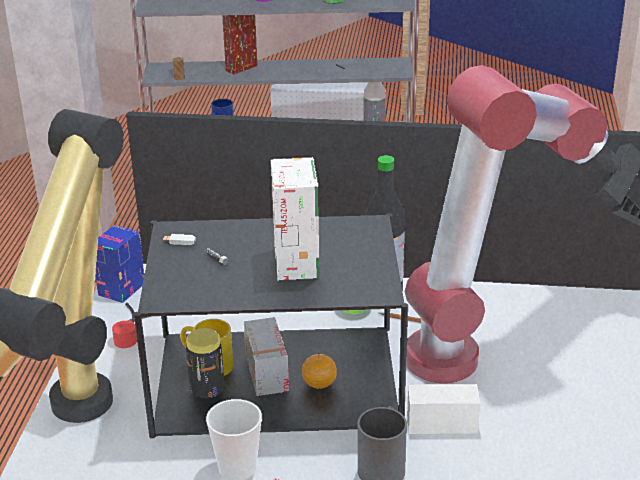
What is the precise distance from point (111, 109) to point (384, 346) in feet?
9.542

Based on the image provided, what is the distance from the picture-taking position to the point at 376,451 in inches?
67.88

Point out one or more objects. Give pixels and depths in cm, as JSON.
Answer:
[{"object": "box", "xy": [119, 263], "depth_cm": 216.3}]

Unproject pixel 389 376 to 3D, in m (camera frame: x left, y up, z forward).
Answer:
(-0.124, -0.244, 1.991)

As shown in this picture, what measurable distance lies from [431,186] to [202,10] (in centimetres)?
114.4

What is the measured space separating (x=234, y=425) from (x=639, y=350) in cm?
77.5

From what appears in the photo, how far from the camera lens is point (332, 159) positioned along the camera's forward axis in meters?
2.436

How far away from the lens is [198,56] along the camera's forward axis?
4.945 metres

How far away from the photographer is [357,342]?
2.077 metres

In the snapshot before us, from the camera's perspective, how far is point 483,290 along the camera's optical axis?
2.228 metres

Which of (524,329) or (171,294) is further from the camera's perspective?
(524,329)

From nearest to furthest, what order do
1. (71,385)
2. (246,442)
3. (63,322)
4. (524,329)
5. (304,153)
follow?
(63,322), (246,442), (71,385), (524,329), (304,153)

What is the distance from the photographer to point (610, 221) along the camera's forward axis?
7.990 ft

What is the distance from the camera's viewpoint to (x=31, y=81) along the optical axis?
11.777 feet

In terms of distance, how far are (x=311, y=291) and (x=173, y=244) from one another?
0.280 m

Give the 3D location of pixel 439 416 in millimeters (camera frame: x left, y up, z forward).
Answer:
(-198, -293, 1850)

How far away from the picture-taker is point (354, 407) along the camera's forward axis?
1921 mm

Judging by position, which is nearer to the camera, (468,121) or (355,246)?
(468,121)
